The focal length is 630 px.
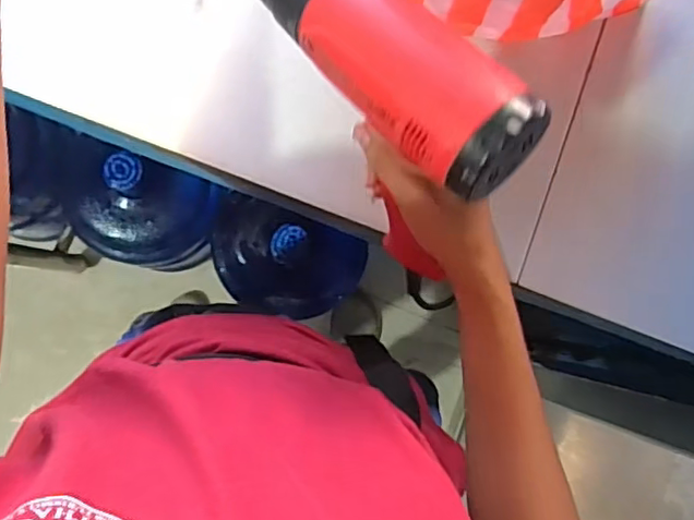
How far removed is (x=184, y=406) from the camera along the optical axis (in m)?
0.329

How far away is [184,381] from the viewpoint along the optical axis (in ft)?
1.164

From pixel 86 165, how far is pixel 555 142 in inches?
31.49

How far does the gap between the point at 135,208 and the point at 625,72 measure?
729 mm

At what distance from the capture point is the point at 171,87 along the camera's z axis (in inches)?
22.40

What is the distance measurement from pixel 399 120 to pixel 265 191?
266 millimetres

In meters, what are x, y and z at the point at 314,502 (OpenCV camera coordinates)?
(-0.015, 0.116, 0.309)

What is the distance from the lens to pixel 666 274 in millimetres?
615

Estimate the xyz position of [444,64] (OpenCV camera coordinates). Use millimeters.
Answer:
(54, -107, 342)

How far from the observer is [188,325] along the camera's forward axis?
531mm

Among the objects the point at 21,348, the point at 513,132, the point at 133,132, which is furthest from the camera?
the point at 21,348

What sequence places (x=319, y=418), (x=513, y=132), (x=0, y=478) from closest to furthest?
1. (x=0, y=478)
2. (x=513, y=132)
3. (x=319, y=418)

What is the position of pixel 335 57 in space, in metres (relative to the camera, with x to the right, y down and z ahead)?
(-0.007, -0.120, 0.369)

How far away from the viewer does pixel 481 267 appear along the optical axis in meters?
0.413

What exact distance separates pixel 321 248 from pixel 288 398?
0.627 metres

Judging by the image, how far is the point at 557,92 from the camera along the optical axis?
0.603 meters

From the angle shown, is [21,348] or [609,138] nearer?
[609,138]

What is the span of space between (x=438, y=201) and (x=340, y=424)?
14.8 cm

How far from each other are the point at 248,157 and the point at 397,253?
0.173 m

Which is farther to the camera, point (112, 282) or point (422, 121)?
point (112, 282)

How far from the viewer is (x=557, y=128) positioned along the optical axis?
0.591 meters

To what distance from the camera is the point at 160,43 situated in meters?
0.565

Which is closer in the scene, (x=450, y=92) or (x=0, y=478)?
(x=0, y=478)
